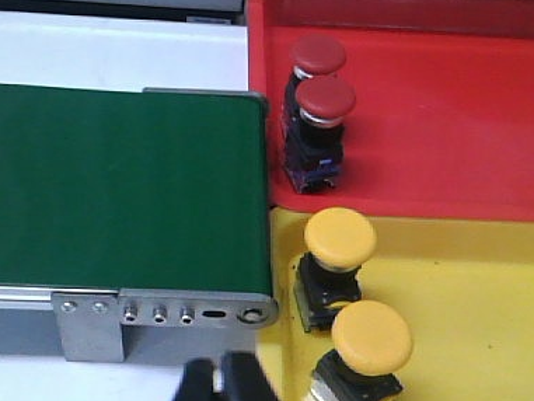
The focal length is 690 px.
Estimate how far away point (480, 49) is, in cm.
58.1
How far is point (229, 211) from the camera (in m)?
0.375
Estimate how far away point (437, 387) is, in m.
0.386
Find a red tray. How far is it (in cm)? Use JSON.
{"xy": [509, 105], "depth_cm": 53.9}
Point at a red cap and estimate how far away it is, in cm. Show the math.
Location: (316, 55)
Edge pixels: (290, 54), (345, 54)
Span in pixels = 345 − 290 = 55 px
Real span ≈ 3.5 cm
Depth = focal length × real span ÷ span in pixels = 690 × 3.5 ÷ 55 = 43.9 cm
